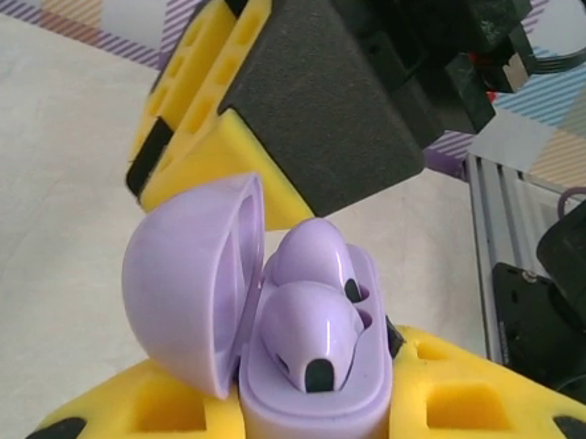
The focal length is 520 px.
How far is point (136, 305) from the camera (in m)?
0.064
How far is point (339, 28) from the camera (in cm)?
11.6
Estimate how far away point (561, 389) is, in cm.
40.8
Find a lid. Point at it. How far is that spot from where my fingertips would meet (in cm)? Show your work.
Where the fingertips would meet: pixel (318, 361), depth ≈ 9.3 cm
Lid: pixel (193, 261), depth ≈ 6.4 cm
Ahead = object depth - fingertip depth = 6.4 - 9.3 = -2.9 cm
Right of the fingertips ≈ -1.6 cm
Down from the fingertips ≈ -2.3 cm
Total distance = sqrt(ahead^2 + right^2 + down^2) = sqrt((-2.9)^2 + (-1.6)^2 + (-2.3)^2) = 4.0 cm
